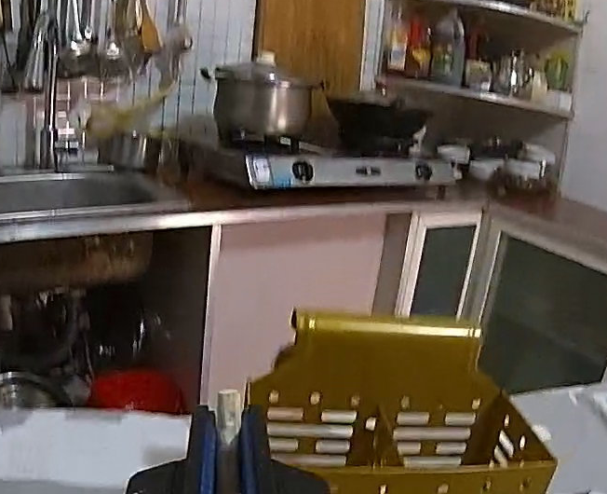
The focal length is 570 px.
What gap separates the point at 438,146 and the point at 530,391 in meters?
1.04

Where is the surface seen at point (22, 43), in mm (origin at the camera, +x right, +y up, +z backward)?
(-671, 514, -1231)

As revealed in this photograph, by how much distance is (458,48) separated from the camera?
75.69 inches

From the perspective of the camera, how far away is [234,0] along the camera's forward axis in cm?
160.0

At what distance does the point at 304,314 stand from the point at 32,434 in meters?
0.25

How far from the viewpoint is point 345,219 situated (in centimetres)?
139.4

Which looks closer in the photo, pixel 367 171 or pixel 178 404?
pixel 178 404

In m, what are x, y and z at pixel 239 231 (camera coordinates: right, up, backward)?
(-0.133, 0.033, -1.201)

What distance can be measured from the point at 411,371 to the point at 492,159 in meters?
1.84

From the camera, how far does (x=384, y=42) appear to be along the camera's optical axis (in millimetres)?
1989

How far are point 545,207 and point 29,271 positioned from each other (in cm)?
147.9

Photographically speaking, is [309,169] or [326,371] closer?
[326,371]

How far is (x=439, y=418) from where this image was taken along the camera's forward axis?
0.31 m

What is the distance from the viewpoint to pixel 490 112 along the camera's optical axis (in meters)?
2.17

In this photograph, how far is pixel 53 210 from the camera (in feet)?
3.17

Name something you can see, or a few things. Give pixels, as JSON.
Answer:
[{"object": "sink counter", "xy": [49, 210]}, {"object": "yellow slotted utensil basket", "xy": [399, 462]}]

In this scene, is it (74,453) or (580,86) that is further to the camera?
(580,86)

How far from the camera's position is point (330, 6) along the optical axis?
1785 mm
